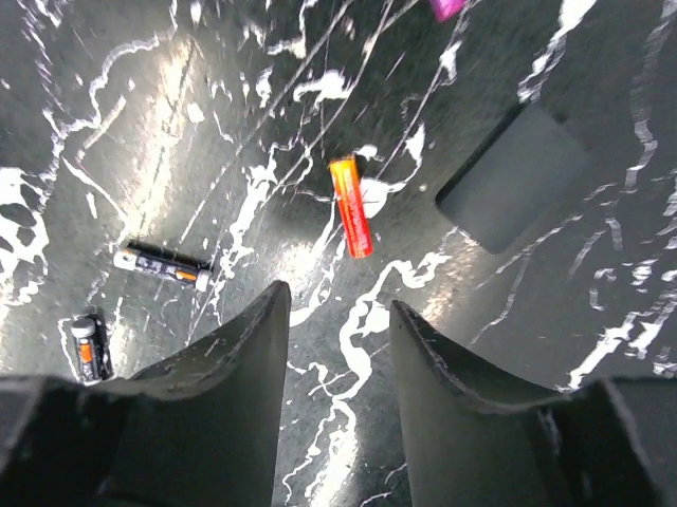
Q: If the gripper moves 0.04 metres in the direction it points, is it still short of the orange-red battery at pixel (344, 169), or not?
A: Yes.
